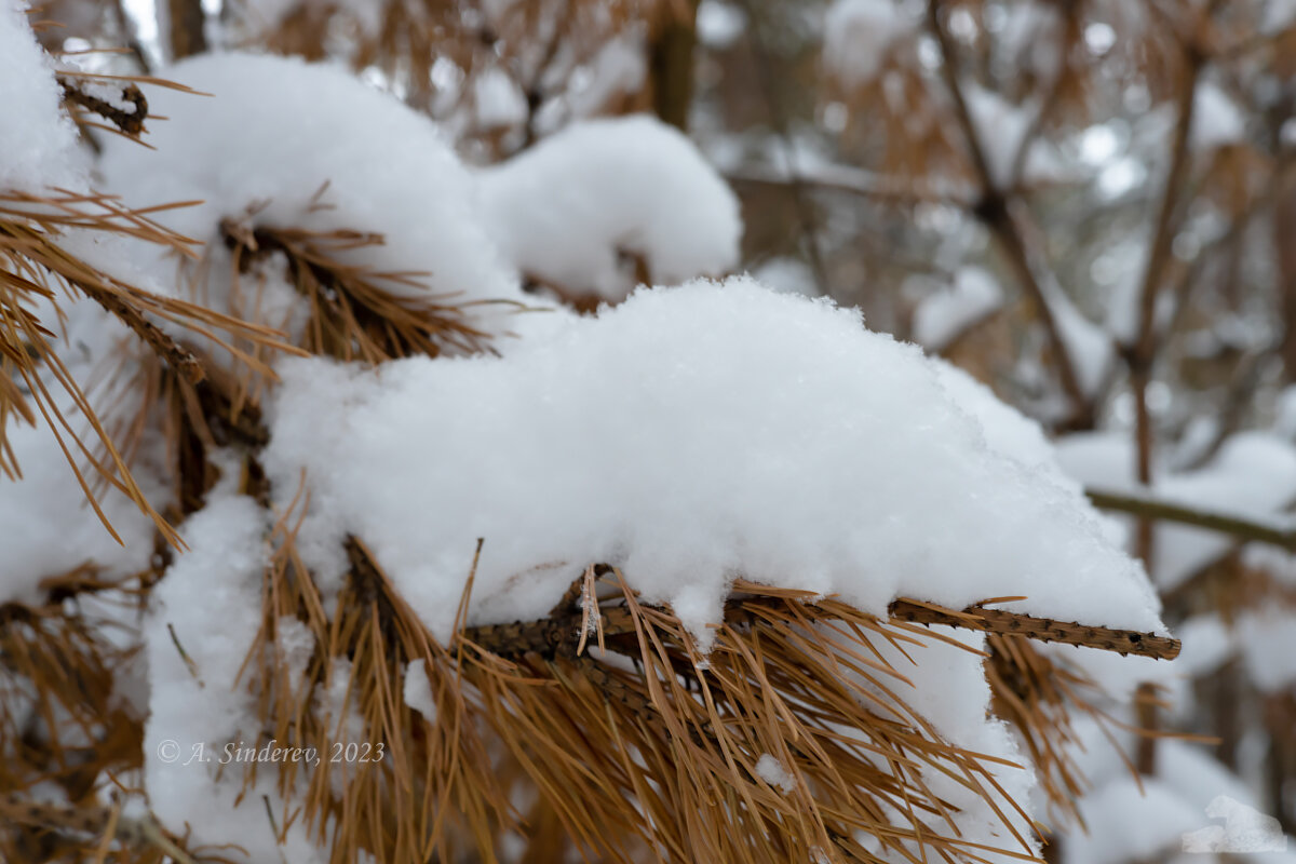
The snow cap on branch at (687, 473) lies at a distance from the spot at pixel (415, 280) of about 13.2 cm.
Comparing the pine branch at (747, 612) and the spot at pixel (283, 468), the smaller distance from the camera belongs to the pine branch at (747, 612).
The camera sees the snow cap on branch at (687, 473) at a depth of 20.5 cm.
